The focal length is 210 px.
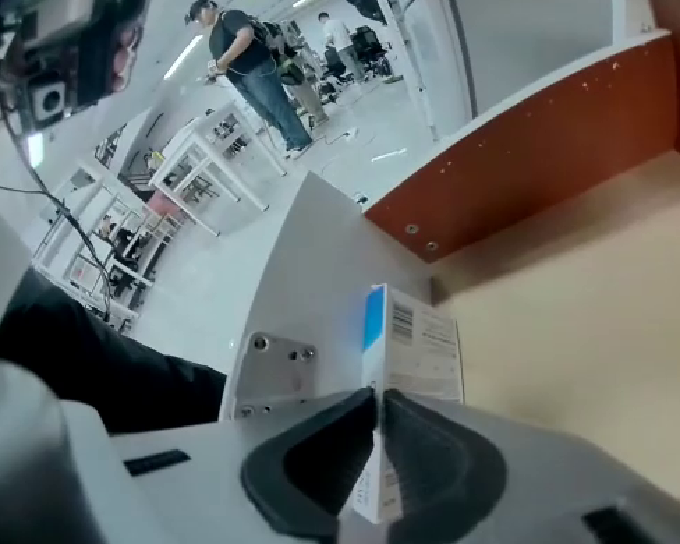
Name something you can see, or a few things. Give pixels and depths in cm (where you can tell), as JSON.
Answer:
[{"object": "drawer", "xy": [599, 300]}, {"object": "small box", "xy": [411, 339], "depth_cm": 12.5}]

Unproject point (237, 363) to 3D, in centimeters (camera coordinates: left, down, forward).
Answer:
(4.5, 3.8, 8.2)

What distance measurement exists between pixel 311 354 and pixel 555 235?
0.638 feet

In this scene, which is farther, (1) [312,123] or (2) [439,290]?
(1) [312,123]

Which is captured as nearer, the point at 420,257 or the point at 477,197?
the point at 477,197

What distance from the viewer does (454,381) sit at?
0.420 feet

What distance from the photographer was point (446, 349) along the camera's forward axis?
0.438 ft

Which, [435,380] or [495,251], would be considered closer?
[435,380]

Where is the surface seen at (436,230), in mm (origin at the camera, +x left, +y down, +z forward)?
(-87, -39, 176)

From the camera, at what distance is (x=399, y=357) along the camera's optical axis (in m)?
0.117

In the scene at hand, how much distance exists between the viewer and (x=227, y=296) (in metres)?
1.297

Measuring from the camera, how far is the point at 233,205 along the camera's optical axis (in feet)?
7.422

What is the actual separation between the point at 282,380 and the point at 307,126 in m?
3.356

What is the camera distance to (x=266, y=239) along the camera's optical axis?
1.404m

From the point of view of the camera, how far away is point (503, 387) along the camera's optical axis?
0.345 feet

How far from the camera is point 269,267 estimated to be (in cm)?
11.0

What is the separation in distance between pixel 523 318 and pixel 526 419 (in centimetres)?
7.1

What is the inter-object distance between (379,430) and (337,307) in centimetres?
7.4
